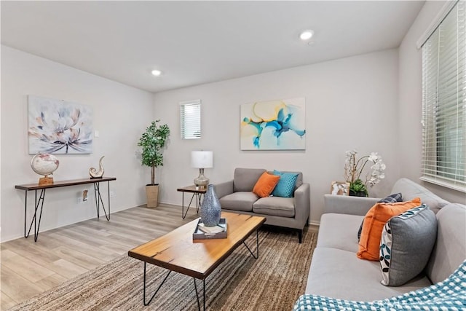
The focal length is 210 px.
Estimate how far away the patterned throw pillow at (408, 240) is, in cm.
102.6
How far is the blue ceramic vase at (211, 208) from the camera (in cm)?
179.9
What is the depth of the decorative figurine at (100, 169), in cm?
349.4
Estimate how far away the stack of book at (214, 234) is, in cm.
172.5
